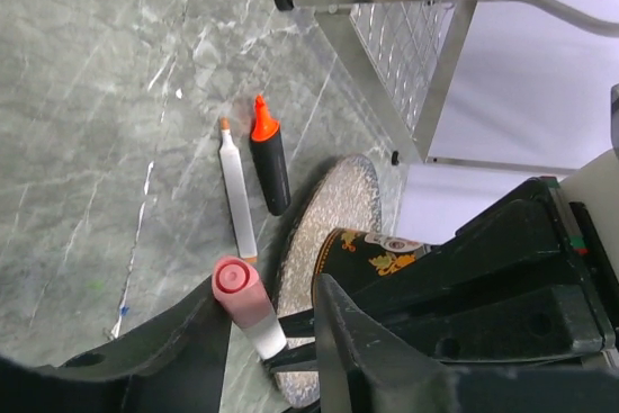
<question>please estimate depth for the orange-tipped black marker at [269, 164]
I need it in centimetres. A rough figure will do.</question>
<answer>33 cm</answer>
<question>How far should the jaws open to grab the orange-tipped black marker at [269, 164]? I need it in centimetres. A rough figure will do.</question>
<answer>2 cm</answer>
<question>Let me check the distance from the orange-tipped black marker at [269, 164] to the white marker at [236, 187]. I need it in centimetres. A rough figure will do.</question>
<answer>4 cm</answer>
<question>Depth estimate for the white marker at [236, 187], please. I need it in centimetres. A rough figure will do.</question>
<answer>30 cm</answer>
